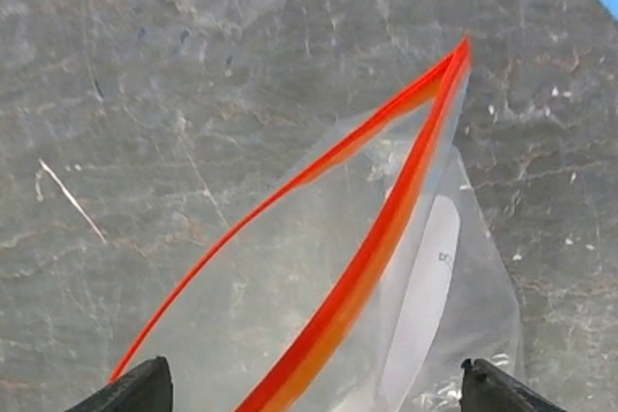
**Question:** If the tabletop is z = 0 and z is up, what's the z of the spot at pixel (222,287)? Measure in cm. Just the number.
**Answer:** 0.0

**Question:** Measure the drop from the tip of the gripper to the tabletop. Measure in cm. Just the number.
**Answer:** 20.2

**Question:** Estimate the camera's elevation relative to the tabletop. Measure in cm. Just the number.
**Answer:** 34.2

